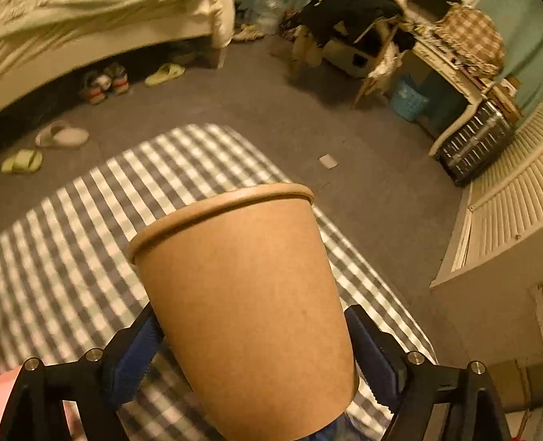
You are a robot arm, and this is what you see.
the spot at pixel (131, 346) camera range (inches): 2.7
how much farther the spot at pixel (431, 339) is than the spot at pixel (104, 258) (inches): 25.4
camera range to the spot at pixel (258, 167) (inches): 9.3
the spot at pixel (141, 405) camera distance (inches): 4.3
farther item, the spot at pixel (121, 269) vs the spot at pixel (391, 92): spot at pixel (391, 92)
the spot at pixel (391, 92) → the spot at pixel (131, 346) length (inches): 94.4
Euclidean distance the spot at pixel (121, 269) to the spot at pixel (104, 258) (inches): 0.7
